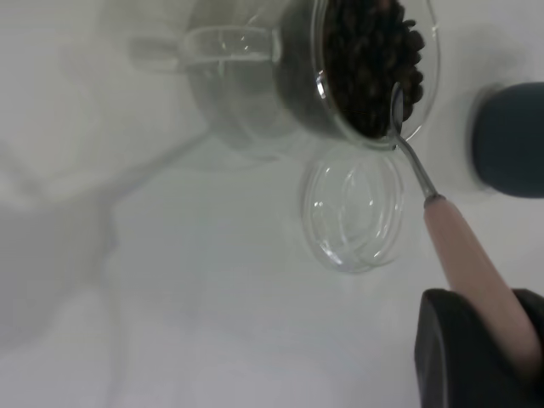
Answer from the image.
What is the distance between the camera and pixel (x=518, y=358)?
Seen from the camera, pixel (x=518, y=358) lies at a depth of 94 millimetres.

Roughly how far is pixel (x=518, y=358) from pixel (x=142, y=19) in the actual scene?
Measured in 3D, the distance from pixel (x=518, y=358) to pixel (x=142, y=19) is 224 millimetres.

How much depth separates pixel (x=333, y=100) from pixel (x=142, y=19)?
Pixel (x=142, y=19) sits deeper in the scene than pixel (x=333, y=100), by 33 millimetres.

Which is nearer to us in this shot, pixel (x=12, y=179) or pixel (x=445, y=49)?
In the depth comparison of pixel (x=12, y=179) and pixel (x=445, y=49), the closer one is pixel (x=12, y=179).

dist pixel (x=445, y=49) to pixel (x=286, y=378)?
Pixel (x=445, y=49) and pixel (x=286, y=378) sit about 273 millimetres from each other.

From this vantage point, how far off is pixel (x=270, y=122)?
The range from the camera to pixel (x=270, y=122) is 301 millimetres.

